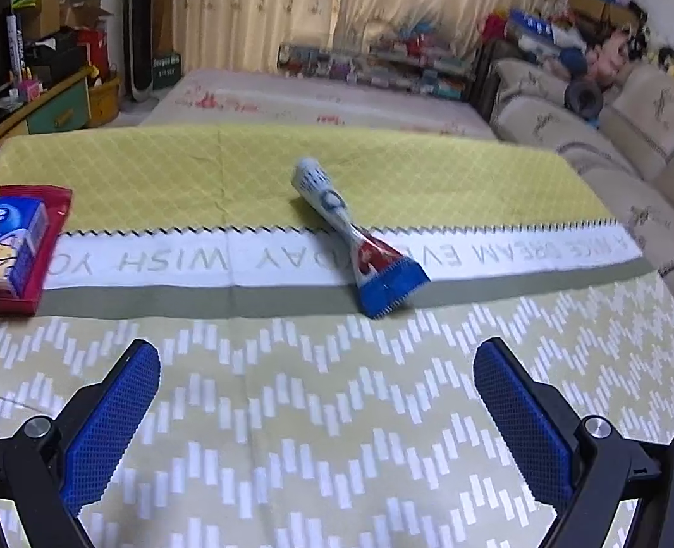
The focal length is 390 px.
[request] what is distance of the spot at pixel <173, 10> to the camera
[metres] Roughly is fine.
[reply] Roughly 2.06 metres.
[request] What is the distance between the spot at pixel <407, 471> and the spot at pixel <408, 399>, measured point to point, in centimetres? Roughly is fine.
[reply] Roughly 4 centimetres.
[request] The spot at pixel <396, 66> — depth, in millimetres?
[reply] Roughly 2276 millimetres.
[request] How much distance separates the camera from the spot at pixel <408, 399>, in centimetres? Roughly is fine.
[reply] Roughly 18 centimetres.
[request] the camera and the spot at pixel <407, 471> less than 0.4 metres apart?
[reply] Yes.
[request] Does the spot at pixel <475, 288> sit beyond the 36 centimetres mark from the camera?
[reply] No.
